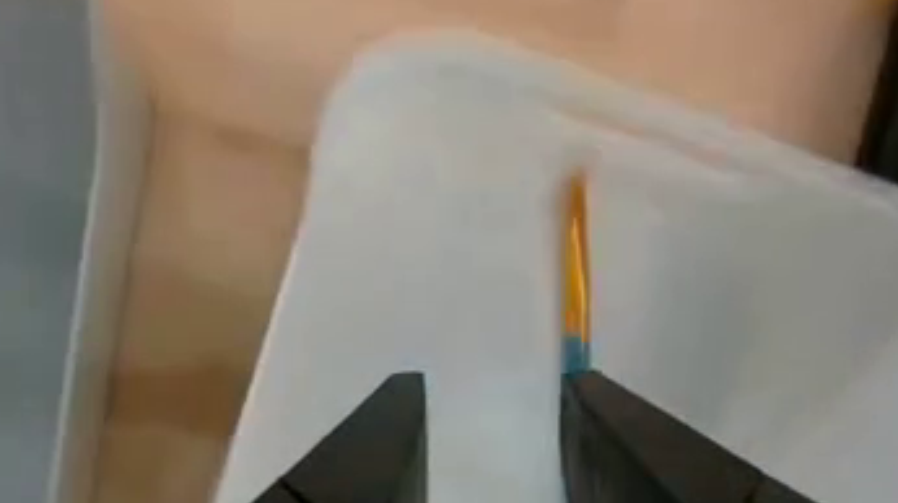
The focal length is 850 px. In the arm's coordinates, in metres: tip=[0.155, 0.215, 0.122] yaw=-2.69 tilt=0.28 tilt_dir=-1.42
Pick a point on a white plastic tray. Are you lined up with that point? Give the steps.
White plastic tray: at (842, 340)
Where the gripper would land: (433, 301)
Gap right in the picture ≈ 0.078 m
Gap up in the picture ≈ 0.000 m
Picture right, in the arm's axes = (cos(yaw), sin(yaw)) = (cos(-2.69), sin(-2.69)) = (-0.900, -0.436)
Picture up, in the arm's axes = (-sin(yaw), cos(yaw)) = (0.436, -0.900)
Move = gap right × picture right + gap up × picture up = 0.078 × (-0.900, -0.436) + 0.000 × (0.436, -0.900) = (-0.070, -0.034) m
Target = tip + move = (0.155, 0.215) + (-0.070, -0.034) = (0.085, 0.181) m
Length of the move = √((-0.070)² + (-0.034)²) = 0.078 m
Lined up (within 0.02 m)? 0.078 ≥ 0.02, so no
